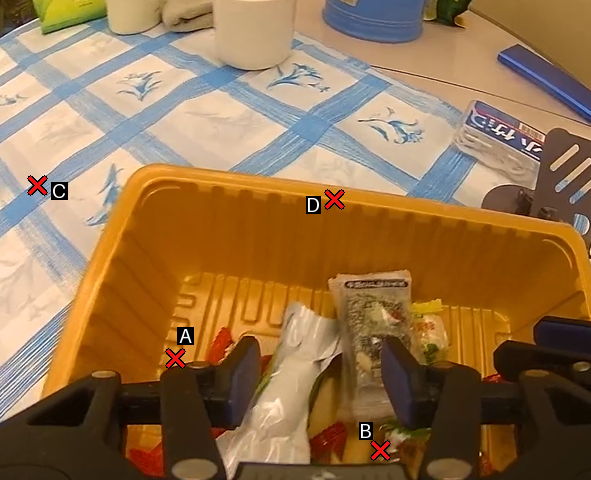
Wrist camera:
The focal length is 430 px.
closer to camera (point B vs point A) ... point B
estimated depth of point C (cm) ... 30.9
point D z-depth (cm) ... 22.8
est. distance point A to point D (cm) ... 12.7
